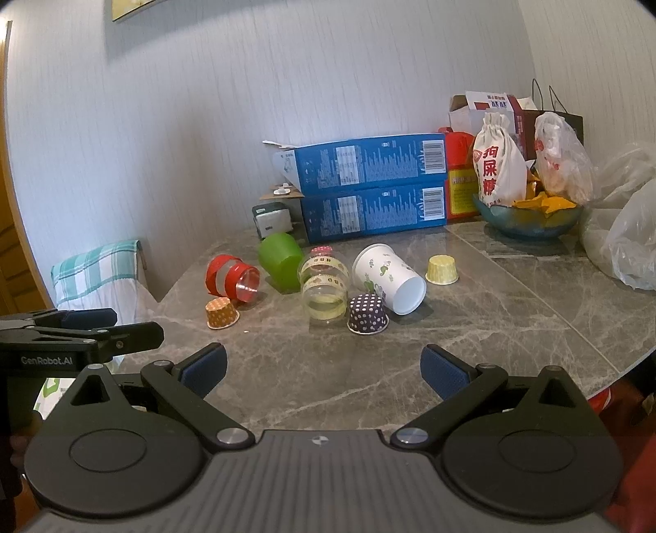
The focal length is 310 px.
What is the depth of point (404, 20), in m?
0.633
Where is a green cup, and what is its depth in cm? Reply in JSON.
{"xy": [279, 254], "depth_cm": 45.6}
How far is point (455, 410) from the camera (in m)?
0.064
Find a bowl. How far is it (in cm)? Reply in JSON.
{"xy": [515, 222], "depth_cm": 44.3}
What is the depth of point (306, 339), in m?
0.345
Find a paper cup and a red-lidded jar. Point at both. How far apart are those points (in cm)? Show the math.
Paper cup: at (381, 272), depth ≈ 35.1 cm
Red-lidded jar: at (231, 278), depth ≈ 42.3 cm
Offset across the image ≈ 19.9 cm
Depth offset = 42.3 − 35.1 = 7.2 cm
Total distance = √(offset across the image² + depth offset²) = √(19.9² + 7.2²) = 21.2 cm
